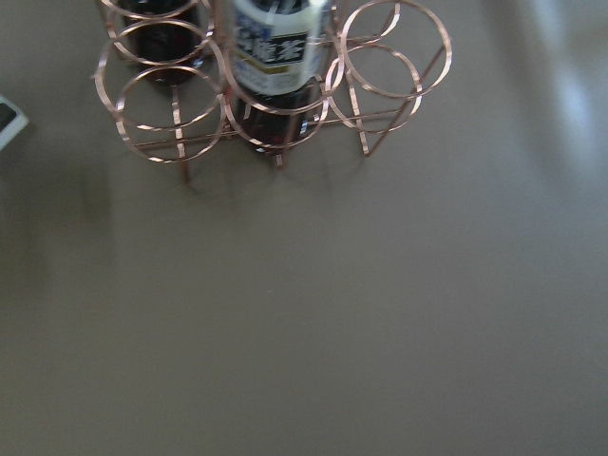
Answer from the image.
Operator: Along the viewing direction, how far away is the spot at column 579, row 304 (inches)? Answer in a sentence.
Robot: The depth of the spot at column 579, row 304 is 17.3 in.
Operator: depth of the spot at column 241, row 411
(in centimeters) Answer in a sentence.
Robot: From the viewpoint of this photo, the spot at column 241, row 411 is 37.3 cm away.
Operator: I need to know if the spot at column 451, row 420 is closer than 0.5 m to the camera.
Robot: Yes
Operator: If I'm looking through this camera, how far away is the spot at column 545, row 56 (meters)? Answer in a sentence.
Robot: Measured from the camera, the spot at column 545, row 56 is 0.502 m away.
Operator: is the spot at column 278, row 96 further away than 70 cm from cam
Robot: No
